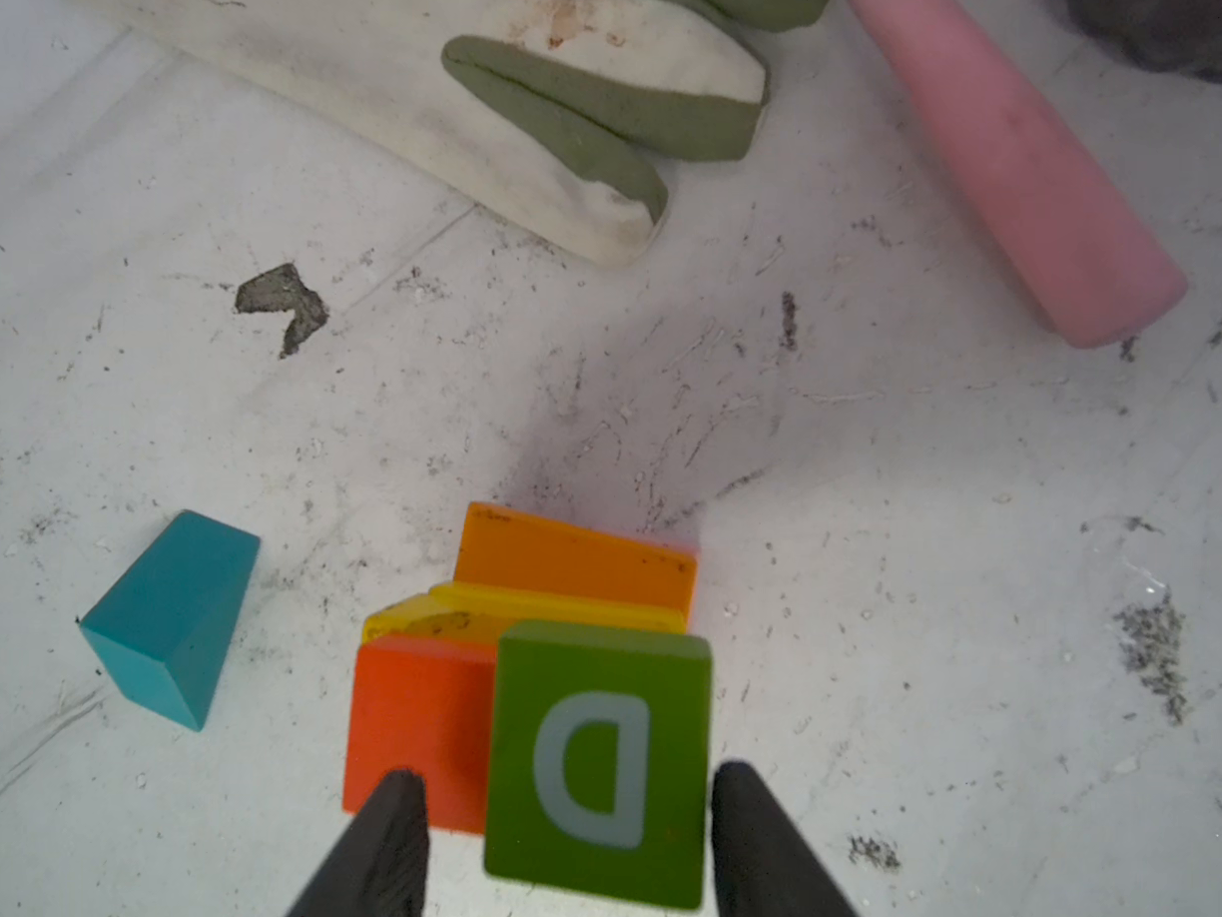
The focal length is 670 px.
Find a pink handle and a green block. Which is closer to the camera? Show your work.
Pink handle: pixel (1094, 266), depth ~ 15.4 cm
Green block: pixel (602, 698), depth ~ 9.0 cm
Compare the depths: 9.0 < 15.4
Closer: green block
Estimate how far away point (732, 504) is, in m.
0.186
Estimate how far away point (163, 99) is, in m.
0.227
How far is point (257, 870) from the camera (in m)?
0.201
